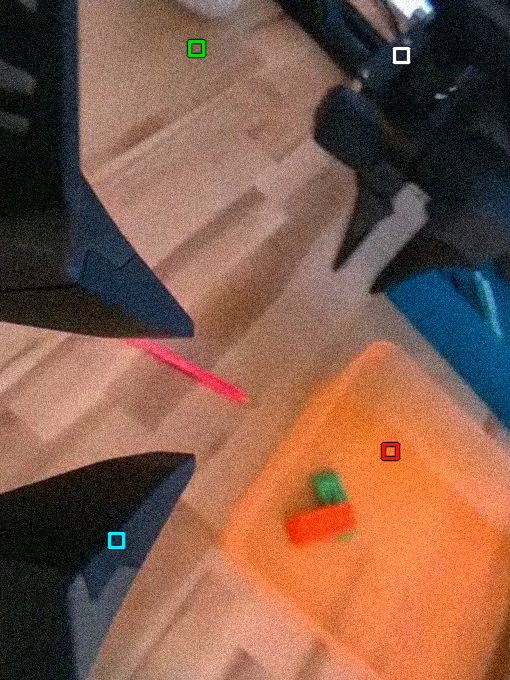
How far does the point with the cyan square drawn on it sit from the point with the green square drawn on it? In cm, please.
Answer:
50.1 cm
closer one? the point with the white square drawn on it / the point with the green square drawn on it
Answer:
The point with the white square drawn on it
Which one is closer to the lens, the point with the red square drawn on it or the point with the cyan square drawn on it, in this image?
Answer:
The point with the cyan square drawn on it
